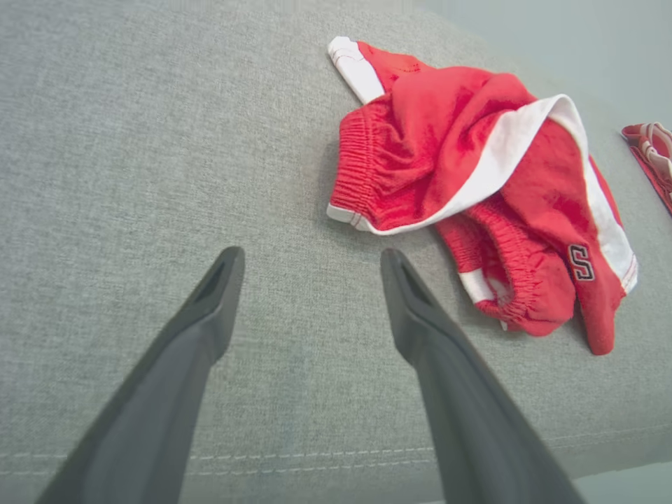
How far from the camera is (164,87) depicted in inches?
6.63

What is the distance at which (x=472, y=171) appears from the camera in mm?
169

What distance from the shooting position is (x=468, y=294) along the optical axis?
208 millimetres

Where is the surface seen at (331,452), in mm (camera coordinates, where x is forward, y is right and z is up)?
(155, -2, -90)

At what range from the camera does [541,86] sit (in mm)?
414

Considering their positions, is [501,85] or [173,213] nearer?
[173,213]

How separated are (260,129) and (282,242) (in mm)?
68

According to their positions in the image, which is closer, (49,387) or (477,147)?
(49,387)

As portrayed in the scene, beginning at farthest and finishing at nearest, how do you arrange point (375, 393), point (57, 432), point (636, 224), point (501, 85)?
point (636, 224), point (501, 85), point (375, 393), point (57, 432)

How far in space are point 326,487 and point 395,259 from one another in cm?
11.5

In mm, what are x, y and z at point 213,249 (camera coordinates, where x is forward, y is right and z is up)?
(151, -56, 1)

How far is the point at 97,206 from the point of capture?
134 mm

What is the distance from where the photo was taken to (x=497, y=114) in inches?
7.34

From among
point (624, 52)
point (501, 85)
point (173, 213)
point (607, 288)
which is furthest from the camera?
point (624, 52)

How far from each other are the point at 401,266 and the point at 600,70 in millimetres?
1082

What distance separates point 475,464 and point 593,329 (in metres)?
0.221

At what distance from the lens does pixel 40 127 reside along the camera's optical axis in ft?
0.438

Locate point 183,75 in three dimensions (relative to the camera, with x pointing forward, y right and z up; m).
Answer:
(0.176, -0.084, 0.098)

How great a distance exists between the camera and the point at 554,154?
181mm

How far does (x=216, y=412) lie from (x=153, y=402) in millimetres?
88

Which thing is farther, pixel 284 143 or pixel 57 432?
pixel 284 143

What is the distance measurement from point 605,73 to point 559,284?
970 mm

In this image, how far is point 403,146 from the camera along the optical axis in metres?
0.166
